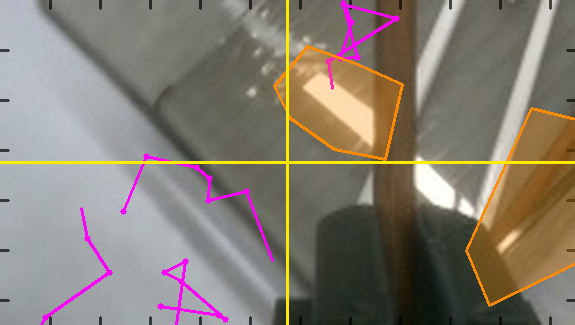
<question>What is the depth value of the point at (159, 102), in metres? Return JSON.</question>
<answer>{"value_m": 0.279}</answer>
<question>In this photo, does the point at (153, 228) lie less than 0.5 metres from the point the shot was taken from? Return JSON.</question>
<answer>{"value": true}</answer>
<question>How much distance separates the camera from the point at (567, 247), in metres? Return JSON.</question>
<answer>{"value_m": 0.218}</answer>
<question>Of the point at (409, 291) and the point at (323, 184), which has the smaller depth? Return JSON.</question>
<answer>{"value": "point at (409, 291)"}</answer>
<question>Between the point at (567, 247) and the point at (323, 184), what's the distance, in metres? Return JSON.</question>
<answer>{"value_m": 0.086}</answer>
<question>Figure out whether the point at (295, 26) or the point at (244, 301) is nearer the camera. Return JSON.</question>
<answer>{"value": "point at (244, 301)"}</answer>
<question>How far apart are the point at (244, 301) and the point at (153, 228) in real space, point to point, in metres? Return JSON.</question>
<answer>{"value_m": 0.047}</answer>
